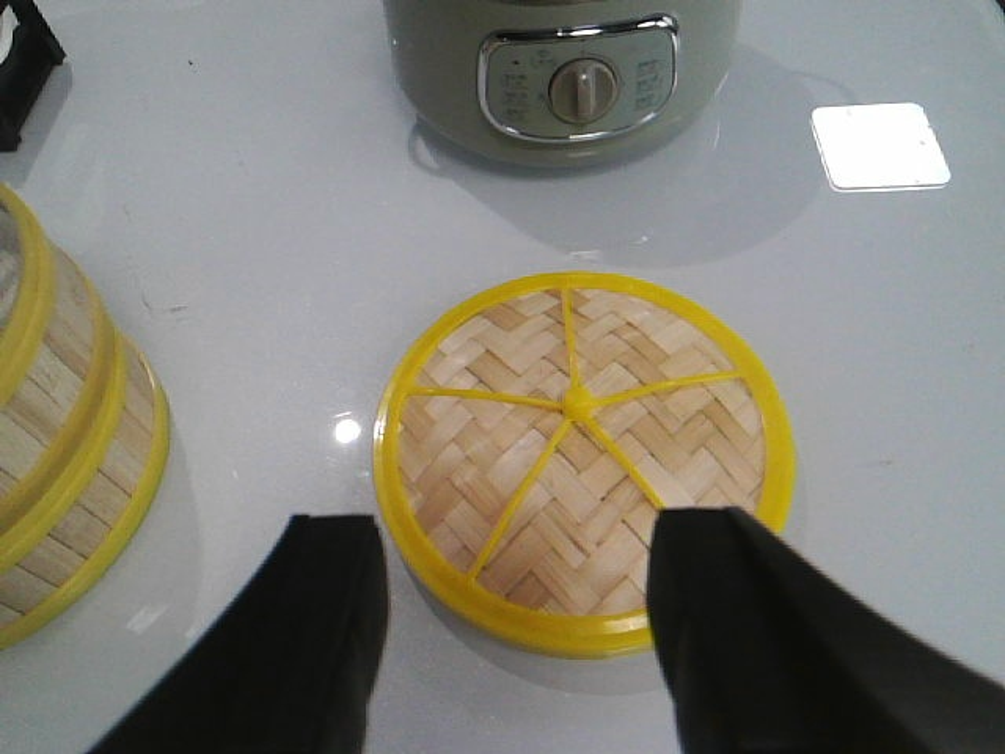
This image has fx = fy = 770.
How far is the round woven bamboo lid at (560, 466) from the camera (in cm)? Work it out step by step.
Actual span ≈ 21.8 cm
Endpoints: (427, 586), (721, 323)
Apparent span = √((721 - 427)² + (586 - 323)²) = 394 px
Depth = focal length · actual span / apparent span = 770 · 21.8 / 394 = 42.6 cm
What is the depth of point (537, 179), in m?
0.547
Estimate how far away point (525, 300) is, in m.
0.458
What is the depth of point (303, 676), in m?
0.072
